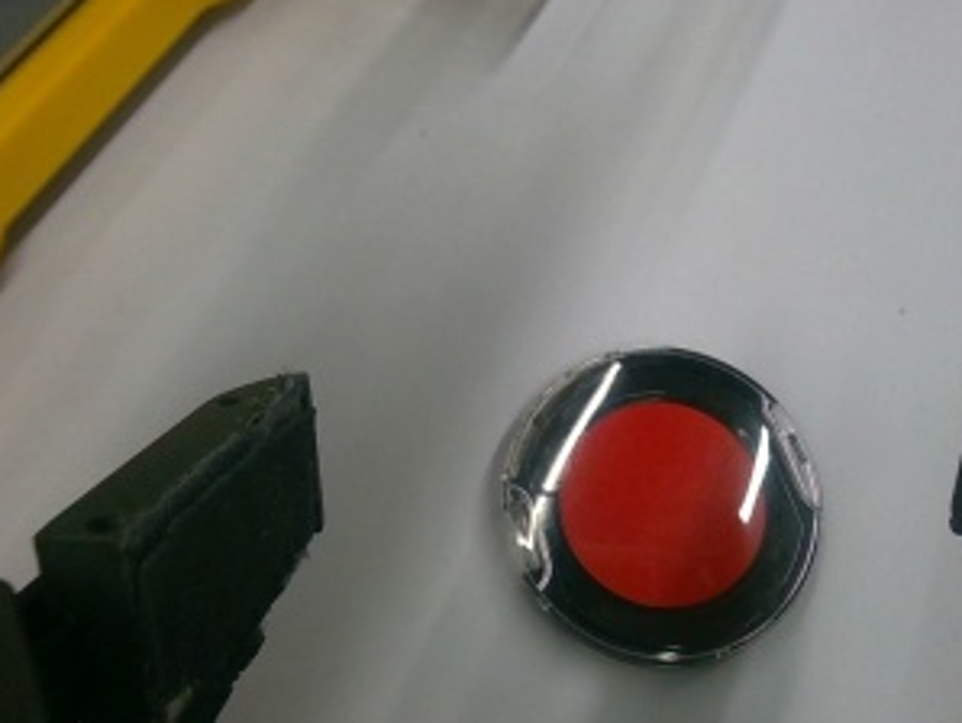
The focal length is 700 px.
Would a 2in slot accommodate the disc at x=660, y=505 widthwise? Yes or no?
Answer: No
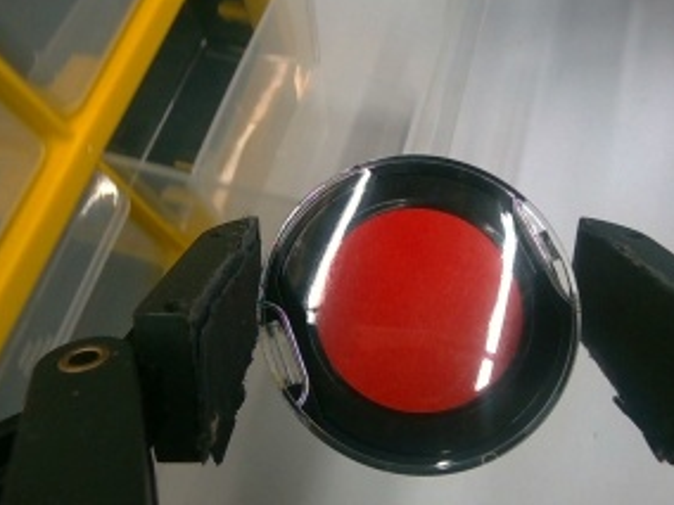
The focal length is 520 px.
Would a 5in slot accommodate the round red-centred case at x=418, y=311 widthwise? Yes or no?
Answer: Yes
